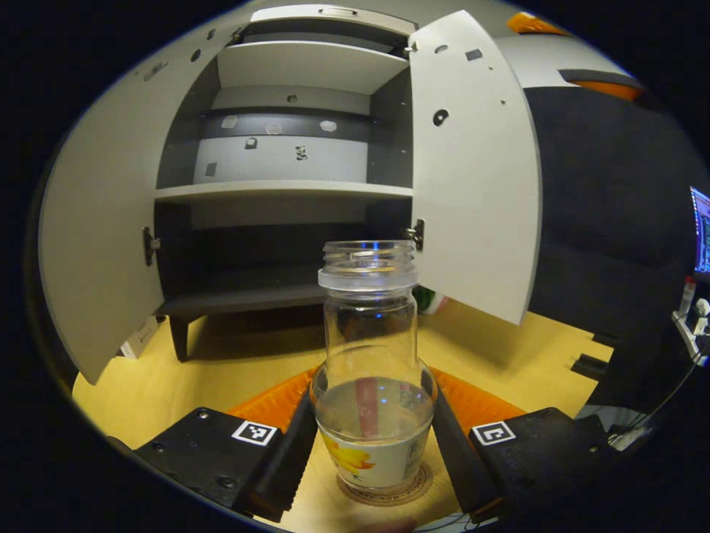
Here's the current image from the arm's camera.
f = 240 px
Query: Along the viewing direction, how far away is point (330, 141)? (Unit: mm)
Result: Around 585 mm.
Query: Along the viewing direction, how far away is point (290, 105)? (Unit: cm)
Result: I'd estimate 51.5 cm.
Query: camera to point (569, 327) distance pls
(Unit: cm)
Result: Approximately 45.8 cm.
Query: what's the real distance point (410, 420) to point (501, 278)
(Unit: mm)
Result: Just about 253 mm.
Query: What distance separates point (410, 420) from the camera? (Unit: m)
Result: The depth is 0.087 m.
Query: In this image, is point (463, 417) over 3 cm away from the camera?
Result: yes
